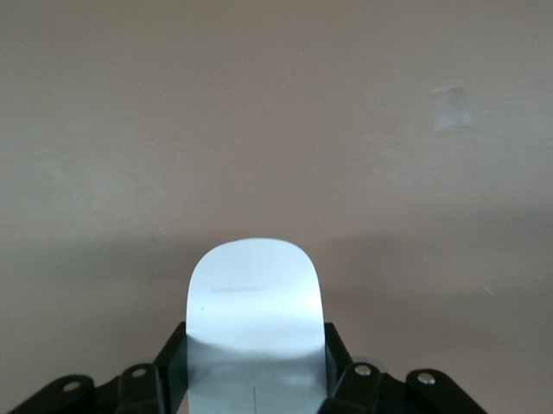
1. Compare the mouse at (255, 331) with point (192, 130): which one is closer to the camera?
Checking the mouse at (255, 331) against point (192, 130), the one with less depth is the mouse at (255, 331).
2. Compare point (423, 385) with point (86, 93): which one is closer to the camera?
Checking point (423, 385) against point (86, 93), the one with less depth is point (423, 385).
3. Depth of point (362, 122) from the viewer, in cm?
From where the picture was taken, point (362, 122) is about 23.7cm away.
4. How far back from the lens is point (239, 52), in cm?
Point (239, 52) lies at roughly 23.9cm from the camera.
